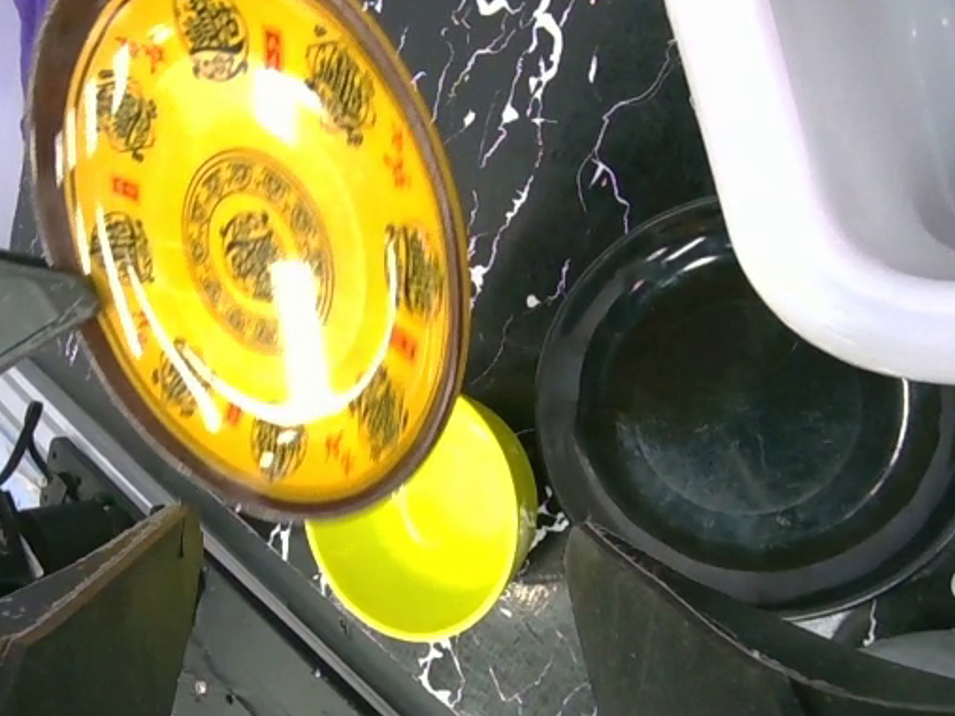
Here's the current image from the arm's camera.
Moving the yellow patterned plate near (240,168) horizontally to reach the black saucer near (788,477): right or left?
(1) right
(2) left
1
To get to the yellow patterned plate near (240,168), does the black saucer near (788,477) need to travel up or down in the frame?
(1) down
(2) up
2
